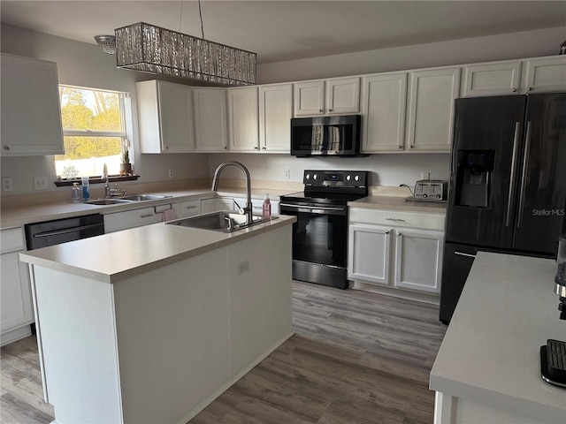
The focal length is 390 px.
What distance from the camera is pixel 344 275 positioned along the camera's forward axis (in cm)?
383

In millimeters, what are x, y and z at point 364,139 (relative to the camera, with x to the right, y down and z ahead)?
(808, -720, 3826)

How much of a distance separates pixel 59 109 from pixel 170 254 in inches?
86.2

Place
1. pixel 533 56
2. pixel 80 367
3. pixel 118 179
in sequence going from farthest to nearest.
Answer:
pixel 118 179
pixel 533 56
pixel 80 367

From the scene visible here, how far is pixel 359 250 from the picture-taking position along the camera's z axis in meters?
3.72

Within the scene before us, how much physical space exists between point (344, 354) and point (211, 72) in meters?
2.01

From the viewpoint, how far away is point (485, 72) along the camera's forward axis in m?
3.21

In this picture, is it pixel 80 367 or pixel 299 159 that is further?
pixel 299 159

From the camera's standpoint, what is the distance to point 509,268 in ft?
5.48

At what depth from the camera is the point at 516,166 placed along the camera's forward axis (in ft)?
8.84

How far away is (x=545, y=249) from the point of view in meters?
2.71

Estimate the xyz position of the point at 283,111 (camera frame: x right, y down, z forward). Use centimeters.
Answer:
(0, -109, 423)

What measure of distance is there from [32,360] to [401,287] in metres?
2.94

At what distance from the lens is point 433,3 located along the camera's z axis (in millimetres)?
2695

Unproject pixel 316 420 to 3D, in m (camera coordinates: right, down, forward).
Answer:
(0.17, 1.07, 2.00)

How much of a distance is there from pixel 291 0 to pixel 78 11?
1.57m

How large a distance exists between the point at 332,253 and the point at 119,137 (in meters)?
2.58

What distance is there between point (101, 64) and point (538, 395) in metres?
4.27

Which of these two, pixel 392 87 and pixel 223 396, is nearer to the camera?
pixel 223 396

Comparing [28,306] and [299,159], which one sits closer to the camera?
[28,306]

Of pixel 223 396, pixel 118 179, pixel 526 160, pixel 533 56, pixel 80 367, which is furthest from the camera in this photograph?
pixel 118 179

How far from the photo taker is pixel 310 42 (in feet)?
12.3

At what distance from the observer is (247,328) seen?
7.88ft
